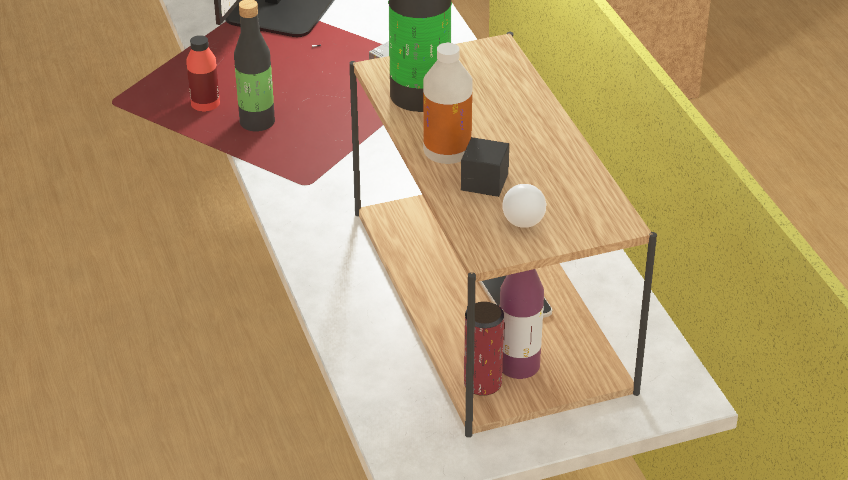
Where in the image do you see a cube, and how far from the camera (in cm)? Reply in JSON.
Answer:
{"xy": [485, 166], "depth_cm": 221.5}

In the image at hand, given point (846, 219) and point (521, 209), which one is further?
point (846, 219)

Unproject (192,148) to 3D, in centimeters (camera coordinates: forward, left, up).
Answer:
(408.7, 56.2, 22.2)

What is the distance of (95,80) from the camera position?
4319 millimetres

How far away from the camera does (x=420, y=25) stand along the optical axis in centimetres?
230.6

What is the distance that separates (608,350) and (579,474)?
0.894 m

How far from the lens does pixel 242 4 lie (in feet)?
8.952

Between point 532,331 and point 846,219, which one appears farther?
point 846,219

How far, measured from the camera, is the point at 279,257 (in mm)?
2593

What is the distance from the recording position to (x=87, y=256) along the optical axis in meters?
3.768

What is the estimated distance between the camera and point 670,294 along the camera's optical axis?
9.619 ft

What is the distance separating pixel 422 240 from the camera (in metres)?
2.603

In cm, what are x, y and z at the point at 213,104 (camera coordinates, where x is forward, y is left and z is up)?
(289.7, 36.2, 23.3)

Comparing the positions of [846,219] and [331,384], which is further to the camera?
[846,219]

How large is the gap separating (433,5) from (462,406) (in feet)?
1.806

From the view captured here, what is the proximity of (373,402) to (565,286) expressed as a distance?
36.5 centimetres

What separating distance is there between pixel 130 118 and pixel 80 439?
110.7 centimetres

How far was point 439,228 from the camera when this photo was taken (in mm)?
2625
